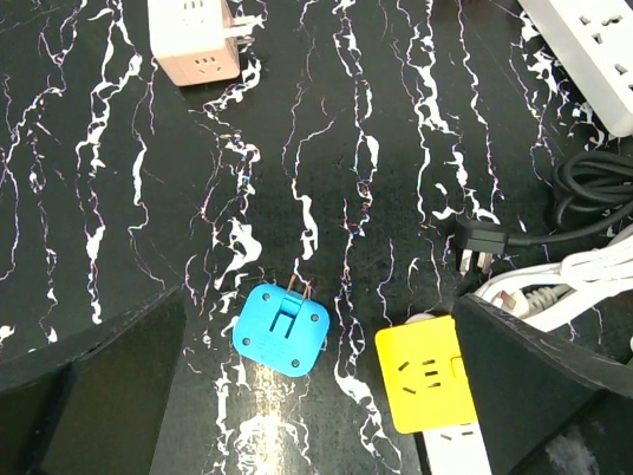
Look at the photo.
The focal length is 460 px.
[INFO] Euclidean point <195, 177>–point <365, 153> (centimetres): 14.3
[INFO] point <282, 384> ↔ point <539, 247> distance (centimetres): 22.4
[INFO] point <532, 307> z distance from camera (centimetres): 32.2
[INFO] depth reading for point <282, 384> (centimetres): 34.9
